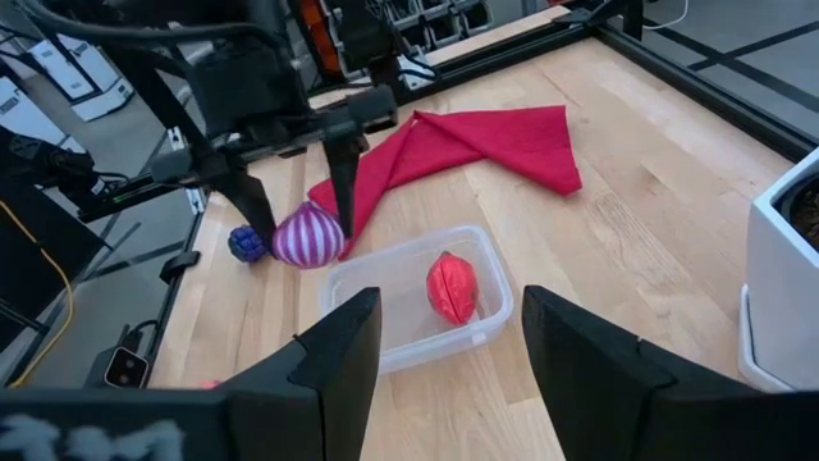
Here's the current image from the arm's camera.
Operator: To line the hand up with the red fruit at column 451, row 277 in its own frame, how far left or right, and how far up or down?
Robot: 25 mm right; 117 mm down.
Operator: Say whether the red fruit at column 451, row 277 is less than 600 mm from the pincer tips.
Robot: Yes.
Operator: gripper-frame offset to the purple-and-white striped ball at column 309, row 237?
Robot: 84 mm left; 51 mm down; 175 mm forward.
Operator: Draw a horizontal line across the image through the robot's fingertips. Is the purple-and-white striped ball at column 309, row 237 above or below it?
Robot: Above.
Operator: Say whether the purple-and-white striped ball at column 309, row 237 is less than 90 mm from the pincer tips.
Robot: No.
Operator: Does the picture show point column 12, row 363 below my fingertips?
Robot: Yes.
